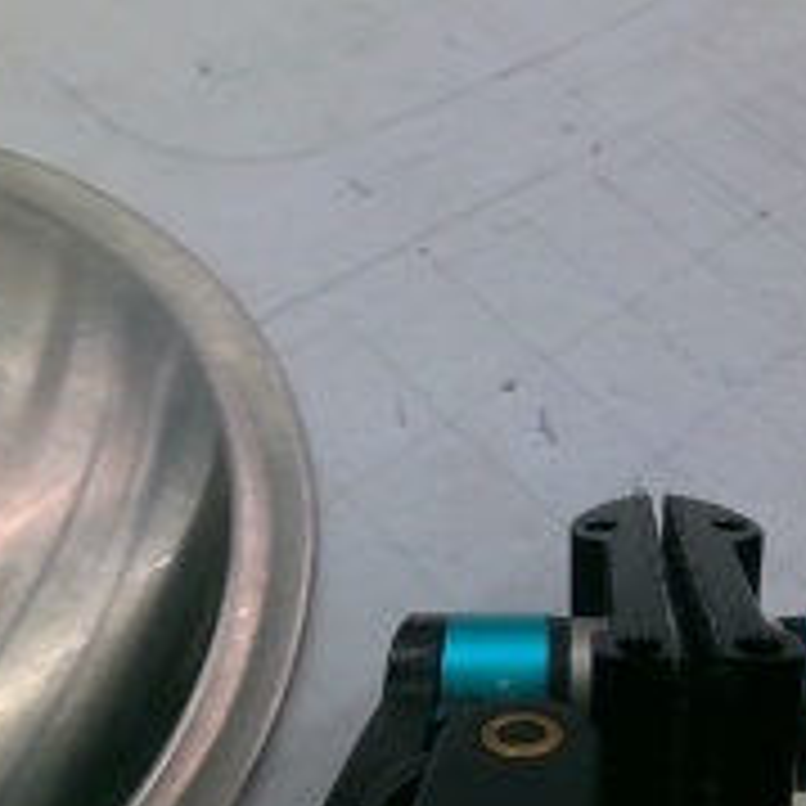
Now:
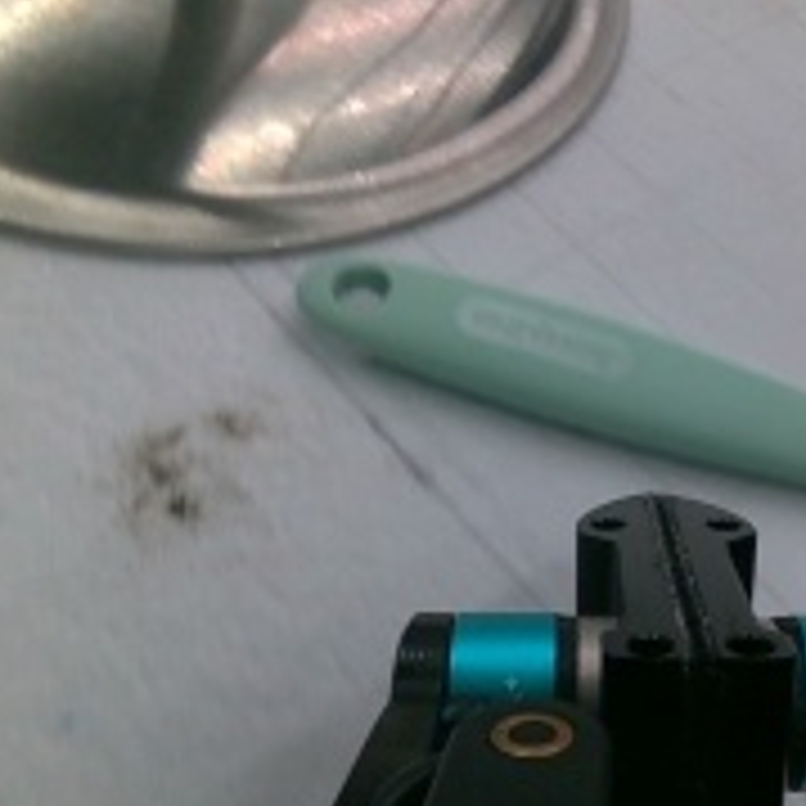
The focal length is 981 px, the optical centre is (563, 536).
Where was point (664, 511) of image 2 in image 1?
on the gripper
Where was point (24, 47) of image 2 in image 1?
out of view
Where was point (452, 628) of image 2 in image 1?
on the gripper
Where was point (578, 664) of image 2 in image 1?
on the gripper
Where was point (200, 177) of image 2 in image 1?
out of view
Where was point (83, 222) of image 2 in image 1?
out of view
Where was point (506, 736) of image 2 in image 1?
on the gripper
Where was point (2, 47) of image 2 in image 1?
out of view
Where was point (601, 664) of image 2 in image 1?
on the gripper
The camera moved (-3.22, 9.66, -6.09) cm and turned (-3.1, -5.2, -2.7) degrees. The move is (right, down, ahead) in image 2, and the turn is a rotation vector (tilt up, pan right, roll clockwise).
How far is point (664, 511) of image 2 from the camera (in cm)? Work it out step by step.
Match in image 1: it moves with the camera, so can't triangulate
Depth ≈ 9.8 cm
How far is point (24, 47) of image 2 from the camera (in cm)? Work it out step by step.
Match in image 1: out of view, so can't triangulate
Depth ≈ 14.7 cm
